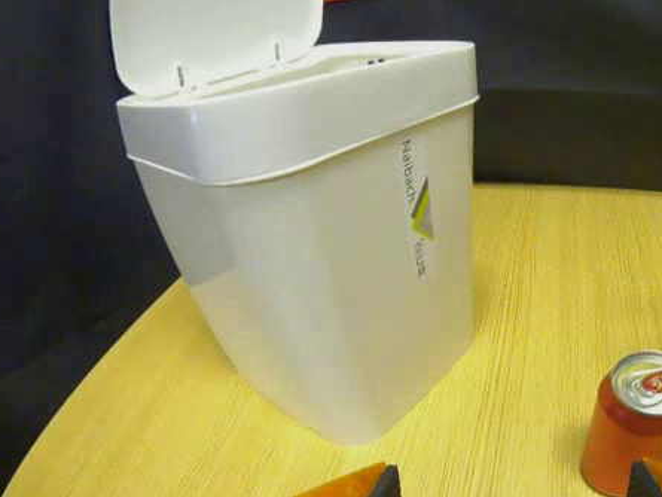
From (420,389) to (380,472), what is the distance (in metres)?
0.221

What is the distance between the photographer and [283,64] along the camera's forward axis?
0.361 m

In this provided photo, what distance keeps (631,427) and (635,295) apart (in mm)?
263

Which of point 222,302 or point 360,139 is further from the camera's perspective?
point 222,302

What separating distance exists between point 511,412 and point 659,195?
0.457 m

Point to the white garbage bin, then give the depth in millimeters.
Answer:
[316,243], 235 millimeters

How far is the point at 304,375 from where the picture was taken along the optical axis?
0.284 m

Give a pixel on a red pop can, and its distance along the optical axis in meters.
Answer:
(640, 424), 0.180 meters

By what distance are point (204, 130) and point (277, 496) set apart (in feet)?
0.880

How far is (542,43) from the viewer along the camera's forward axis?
472 mm

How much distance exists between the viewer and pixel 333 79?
0.204 meters

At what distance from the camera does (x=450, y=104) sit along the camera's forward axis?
26.2 centimetres

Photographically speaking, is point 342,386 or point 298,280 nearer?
point 298,280

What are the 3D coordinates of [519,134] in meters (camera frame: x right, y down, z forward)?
(0.233, -0.172, 0.563)

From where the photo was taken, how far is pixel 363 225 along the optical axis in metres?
0.250

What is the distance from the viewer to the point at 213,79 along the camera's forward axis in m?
0.331

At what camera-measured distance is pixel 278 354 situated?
282 mm

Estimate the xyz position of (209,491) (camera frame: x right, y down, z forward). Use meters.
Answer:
(-0.112, 0.198, 0.314)

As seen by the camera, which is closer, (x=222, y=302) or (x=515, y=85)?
(x=222, y=302)
